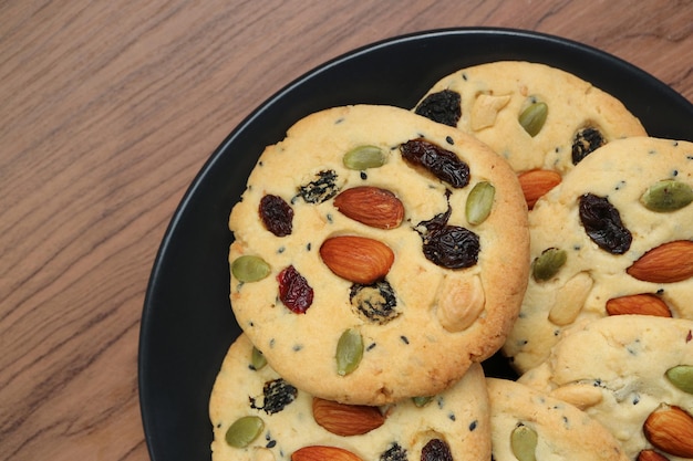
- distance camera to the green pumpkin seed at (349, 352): 13.8 inches
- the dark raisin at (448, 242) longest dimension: 0.8 inches
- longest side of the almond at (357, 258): 0.9 inches
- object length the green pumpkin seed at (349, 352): 0.6 inches
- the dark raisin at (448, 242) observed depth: 14.0 inches
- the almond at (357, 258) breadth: 0.5 inches
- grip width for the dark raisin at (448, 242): 0.5 inches
